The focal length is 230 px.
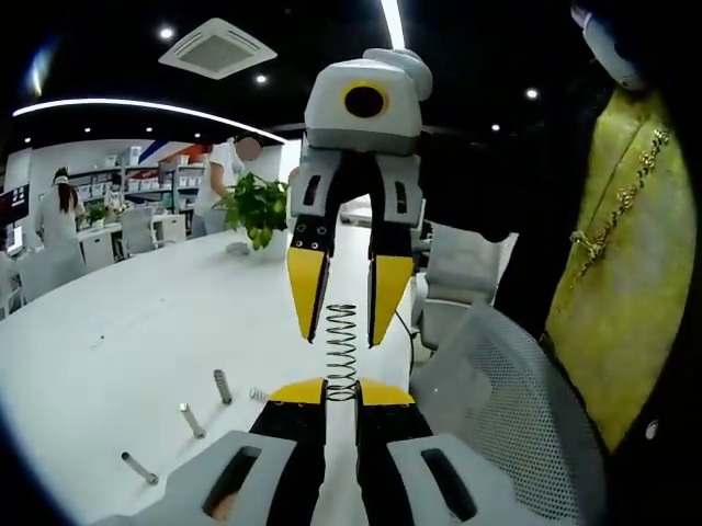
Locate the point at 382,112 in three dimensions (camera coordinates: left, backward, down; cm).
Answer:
(-2.3, -11.6, -9.8)

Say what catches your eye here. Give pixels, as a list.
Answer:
- spring [343,349]

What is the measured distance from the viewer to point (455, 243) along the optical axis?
1.205 m

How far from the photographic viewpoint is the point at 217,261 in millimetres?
816

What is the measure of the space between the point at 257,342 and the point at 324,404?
35.2 cm

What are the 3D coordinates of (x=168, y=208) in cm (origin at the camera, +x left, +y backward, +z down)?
(309.6, -308.6, -112.9)

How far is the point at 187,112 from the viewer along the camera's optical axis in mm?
2499

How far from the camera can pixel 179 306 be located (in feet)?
1.512

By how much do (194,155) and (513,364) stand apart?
6.477 m

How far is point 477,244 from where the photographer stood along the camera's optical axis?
3.853 ft

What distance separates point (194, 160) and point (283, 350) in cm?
615.1

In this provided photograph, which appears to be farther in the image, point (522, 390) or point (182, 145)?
point (182, 145)

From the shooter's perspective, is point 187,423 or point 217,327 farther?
point 217,327

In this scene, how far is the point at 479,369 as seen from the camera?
22.5cm

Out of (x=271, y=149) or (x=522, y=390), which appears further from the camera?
(x=271, y=149)

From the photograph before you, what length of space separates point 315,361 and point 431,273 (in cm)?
104.8

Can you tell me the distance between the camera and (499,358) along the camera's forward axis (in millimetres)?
207

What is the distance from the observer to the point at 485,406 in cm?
19.0
